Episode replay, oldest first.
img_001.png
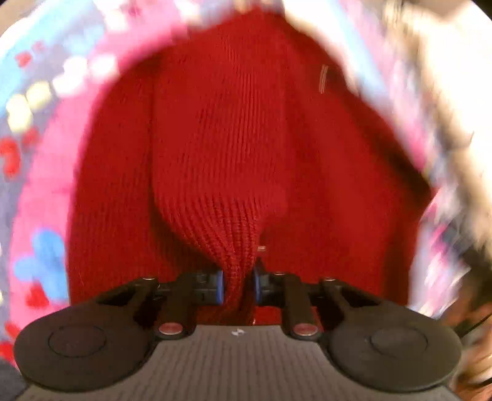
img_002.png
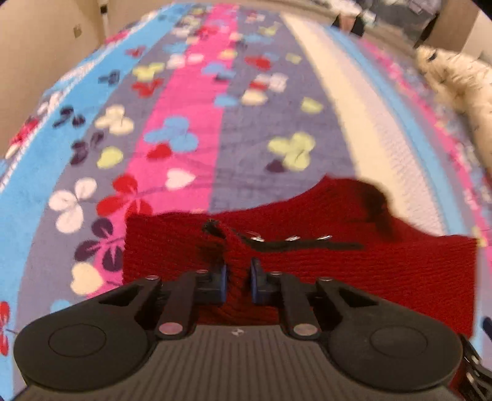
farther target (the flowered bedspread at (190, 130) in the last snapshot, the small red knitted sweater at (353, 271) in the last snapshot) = the flowered bedspread
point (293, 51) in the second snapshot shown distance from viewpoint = 53 cm
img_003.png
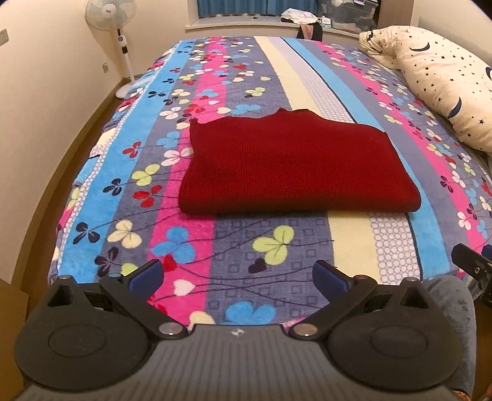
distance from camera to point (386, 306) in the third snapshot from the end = 6 cm
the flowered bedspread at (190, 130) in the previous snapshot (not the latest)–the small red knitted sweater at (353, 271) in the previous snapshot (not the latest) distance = 27 cm
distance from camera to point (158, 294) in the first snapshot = 9 cm
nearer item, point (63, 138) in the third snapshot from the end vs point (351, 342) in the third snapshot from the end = point (351, 342) in the third snapshot from the end
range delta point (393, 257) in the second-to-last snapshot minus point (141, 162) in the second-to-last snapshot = -7 cm
